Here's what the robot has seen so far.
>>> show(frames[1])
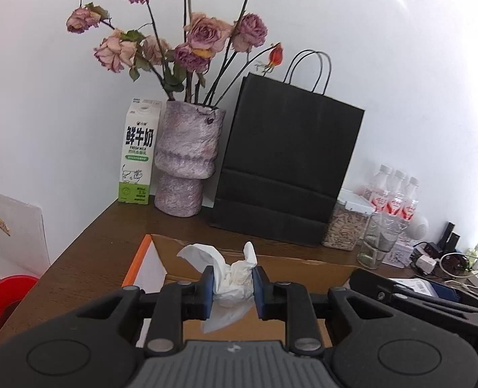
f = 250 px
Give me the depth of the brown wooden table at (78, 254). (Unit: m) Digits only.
0.327
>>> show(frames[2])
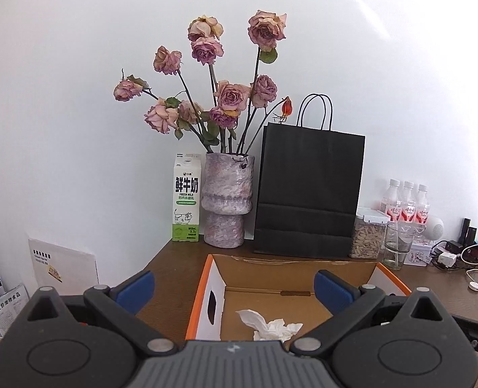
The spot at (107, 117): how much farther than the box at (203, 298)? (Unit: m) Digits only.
0.417
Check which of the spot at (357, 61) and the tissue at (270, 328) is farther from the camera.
spot at (357, 61)
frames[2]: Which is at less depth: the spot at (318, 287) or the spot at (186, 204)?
spot at (318, 287)
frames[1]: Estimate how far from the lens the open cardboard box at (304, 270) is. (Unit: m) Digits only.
0.353
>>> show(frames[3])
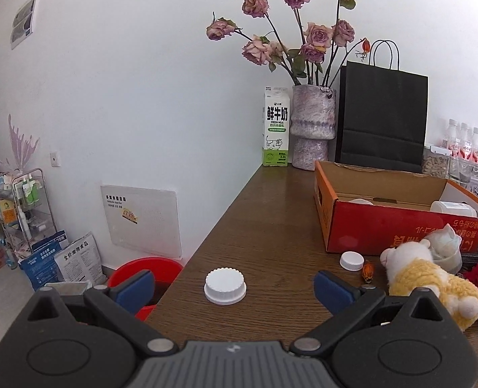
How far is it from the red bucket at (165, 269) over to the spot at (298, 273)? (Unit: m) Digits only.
0.854
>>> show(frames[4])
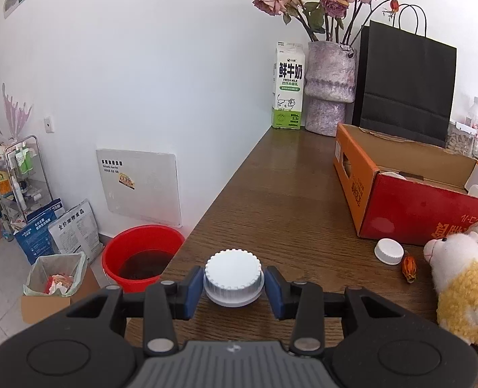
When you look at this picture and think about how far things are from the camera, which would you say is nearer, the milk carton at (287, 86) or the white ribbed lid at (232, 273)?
white ribbed lid
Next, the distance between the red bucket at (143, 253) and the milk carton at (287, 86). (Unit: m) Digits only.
0.820
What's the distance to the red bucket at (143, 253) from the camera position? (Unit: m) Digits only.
0.957
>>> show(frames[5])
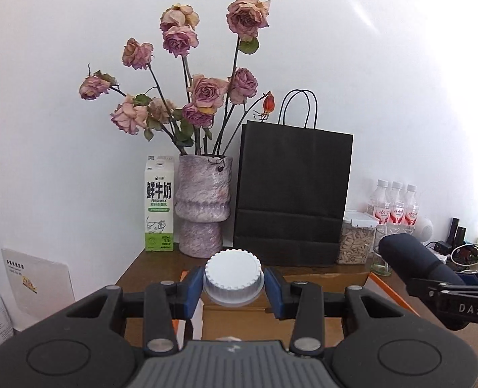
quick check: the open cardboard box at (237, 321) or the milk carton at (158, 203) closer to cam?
open cardboard box
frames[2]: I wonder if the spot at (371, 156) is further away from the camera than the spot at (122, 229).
no
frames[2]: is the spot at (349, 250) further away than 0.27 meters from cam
yes
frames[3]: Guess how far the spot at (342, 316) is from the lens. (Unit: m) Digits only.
0.070
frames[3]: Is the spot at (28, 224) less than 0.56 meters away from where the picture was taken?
no
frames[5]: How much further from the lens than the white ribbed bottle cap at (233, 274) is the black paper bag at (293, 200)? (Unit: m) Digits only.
0.416
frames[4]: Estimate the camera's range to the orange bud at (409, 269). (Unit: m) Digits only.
0.173
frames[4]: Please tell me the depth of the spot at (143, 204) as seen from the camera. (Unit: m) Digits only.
1.021
